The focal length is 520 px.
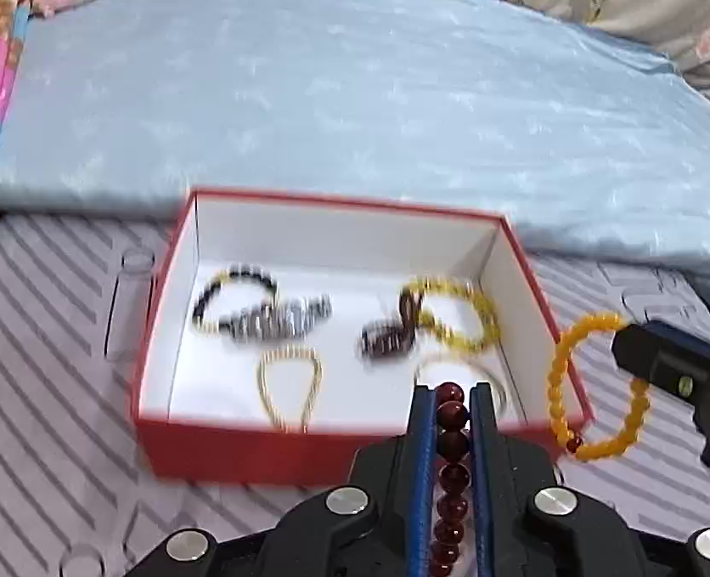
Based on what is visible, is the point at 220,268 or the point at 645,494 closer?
the point at 645,494

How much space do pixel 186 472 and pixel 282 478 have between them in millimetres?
51

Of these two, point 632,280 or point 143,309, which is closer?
point 143,309

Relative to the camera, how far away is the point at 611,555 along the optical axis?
5.7 centimetres

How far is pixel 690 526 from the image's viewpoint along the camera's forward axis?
0.262 metres

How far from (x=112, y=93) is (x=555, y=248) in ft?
1.561

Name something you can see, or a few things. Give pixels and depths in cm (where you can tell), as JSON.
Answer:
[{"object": "light blue quilt", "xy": [366, 93], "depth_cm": 57.8}, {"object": "purple striped mat", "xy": [26, 478], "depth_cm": 23.8}, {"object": "silver watch", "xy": [281, 316], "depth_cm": 35.1}, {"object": "dark red bead bracelet", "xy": [451, 478]}]

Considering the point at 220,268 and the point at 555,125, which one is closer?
the point at 220,268

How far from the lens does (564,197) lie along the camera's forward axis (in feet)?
1.575

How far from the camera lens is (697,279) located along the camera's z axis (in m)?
0.501

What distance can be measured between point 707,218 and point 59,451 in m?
0.669

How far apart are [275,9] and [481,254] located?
625 millimetres

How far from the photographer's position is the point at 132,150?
0.416 meters

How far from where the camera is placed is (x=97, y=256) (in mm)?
373

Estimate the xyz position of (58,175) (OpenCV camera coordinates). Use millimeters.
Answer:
(-251, -88, 377)

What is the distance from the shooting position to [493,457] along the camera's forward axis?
88 mm

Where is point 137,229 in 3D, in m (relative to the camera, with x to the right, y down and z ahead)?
(-0.180, -0.045, 0.400)

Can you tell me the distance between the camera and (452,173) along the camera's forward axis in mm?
471
